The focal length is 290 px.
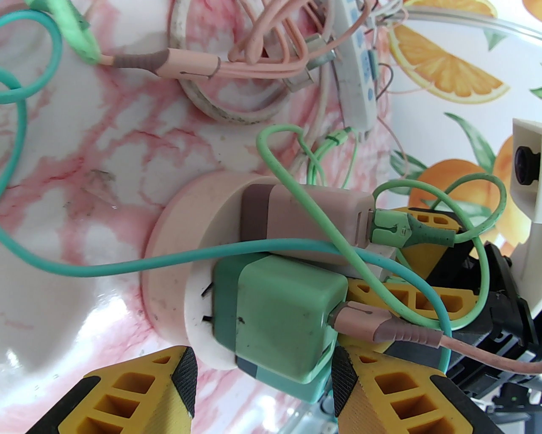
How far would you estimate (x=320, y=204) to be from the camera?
0.325 feet

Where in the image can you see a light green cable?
(398, 231)

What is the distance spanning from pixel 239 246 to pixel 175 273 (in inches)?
1.09

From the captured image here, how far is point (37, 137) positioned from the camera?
66mm

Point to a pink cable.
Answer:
(372, 326)

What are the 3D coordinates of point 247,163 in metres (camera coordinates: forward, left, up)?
(0.163, 0.009, 0.031)

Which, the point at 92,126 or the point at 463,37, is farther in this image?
the point at 463,37

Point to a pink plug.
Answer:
(305,215)

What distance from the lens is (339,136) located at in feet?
0.83

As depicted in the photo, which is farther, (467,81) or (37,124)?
(467,81)

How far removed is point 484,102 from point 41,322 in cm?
80.3

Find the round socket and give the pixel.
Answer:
(169, 271)

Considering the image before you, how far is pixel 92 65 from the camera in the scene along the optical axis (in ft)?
0.25

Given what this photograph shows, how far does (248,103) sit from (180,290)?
109mm

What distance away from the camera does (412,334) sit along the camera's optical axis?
7.4 centimetres

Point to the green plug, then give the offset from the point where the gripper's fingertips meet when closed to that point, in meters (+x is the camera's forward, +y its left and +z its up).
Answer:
[275,322], offset (0.000, -0.009, 0.011)

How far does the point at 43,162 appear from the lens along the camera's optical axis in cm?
7.0

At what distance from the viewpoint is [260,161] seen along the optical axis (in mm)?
173

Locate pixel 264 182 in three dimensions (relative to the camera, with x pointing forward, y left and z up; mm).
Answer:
(120, -1, 15)

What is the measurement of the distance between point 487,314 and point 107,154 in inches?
6.07

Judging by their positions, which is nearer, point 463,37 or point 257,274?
point 257,274

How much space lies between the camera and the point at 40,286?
0.07m
